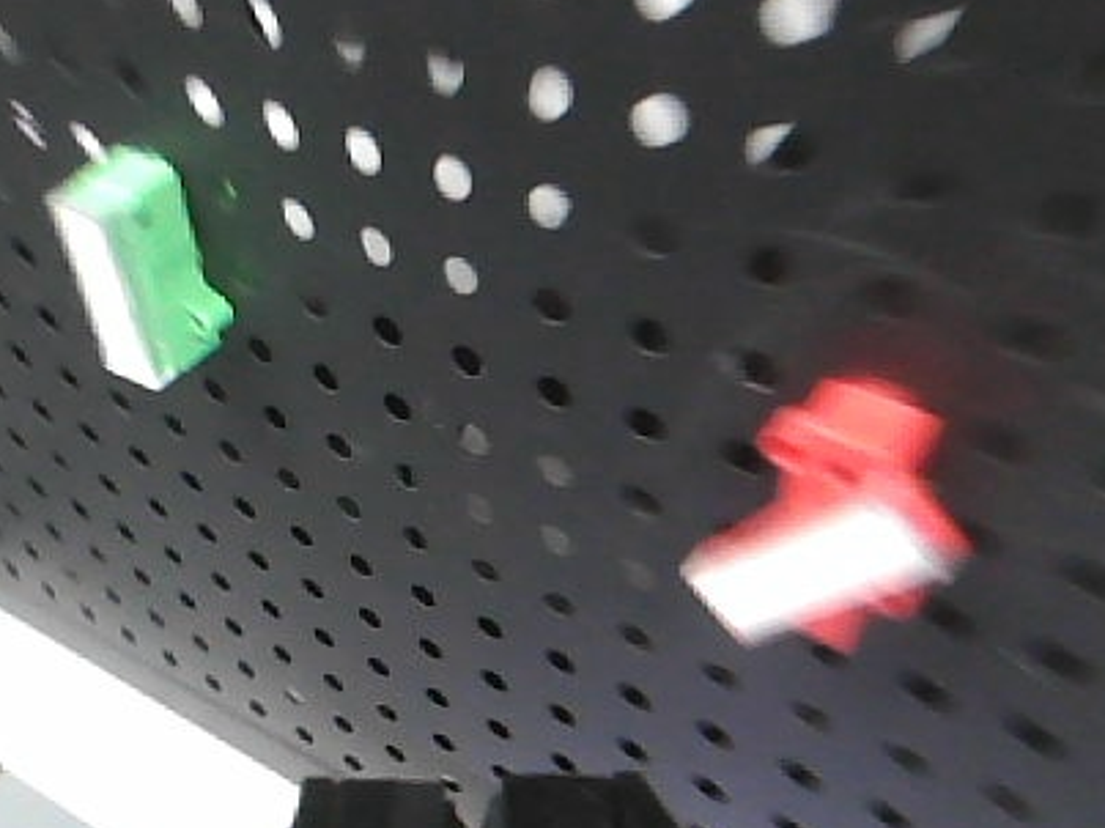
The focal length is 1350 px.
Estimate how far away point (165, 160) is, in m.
0.249
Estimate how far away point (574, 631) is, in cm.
25.8
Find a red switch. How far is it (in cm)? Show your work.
Pixel: (834, 527)
Opposite edges: (717, 621), (943, 426)
Size in pixels = sqrt((943 - 717)^2 + (621 - 426)^2) = 298 px
Physical size ≈ 4.4 cm
Distance = focal length * physical size / size in pixels = 1350 * 4.4 / 298 = 19.9 cm
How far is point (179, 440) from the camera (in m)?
0.304
